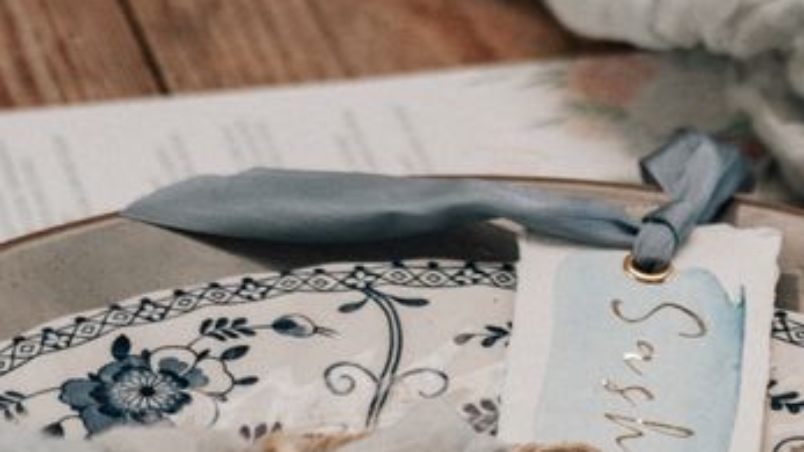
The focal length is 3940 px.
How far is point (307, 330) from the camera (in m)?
0.757
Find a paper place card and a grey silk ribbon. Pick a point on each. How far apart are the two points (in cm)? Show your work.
Paper place card: pixel (642, 365), depth ≈ 75.4 cm
Grey silk ribbon: pixel (452, 202), depth ≈ 77.9 cm
Offset in the image plane ≈ 4.9 cm
Depth offset = 77.9 - 75.4 = 2.5 cm
Distance = sqrt(offset in the image plane^2 + depth offset^2) = sqrt(4.9^2 + 2.5^2) = 5.5 cm
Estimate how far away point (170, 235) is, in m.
0.784
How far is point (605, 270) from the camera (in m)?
0.777
